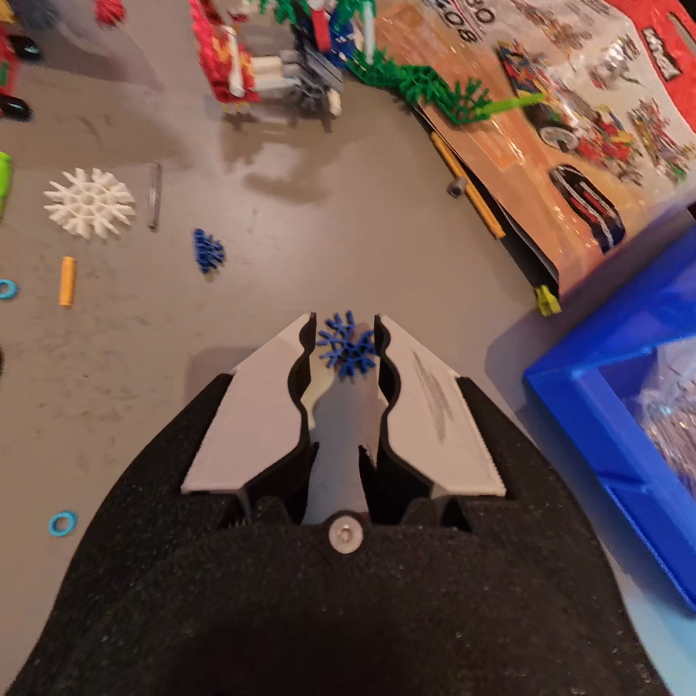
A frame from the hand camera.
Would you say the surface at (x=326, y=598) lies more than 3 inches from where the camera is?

Nope

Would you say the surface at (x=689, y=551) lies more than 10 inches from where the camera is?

Nope

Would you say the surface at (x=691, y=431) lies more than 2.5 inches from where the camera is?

Yep

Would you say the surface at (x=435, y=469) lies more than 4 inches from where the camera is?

Nope

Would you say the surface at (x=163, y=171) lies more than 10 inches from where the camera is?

Nope

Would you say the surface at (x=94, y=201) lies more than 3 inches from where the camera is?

Yep

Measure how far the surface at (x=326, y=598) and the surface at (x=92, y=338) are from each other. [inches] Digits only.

6.6

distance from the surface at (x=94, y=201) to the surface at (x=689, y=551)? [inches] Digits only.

13.4

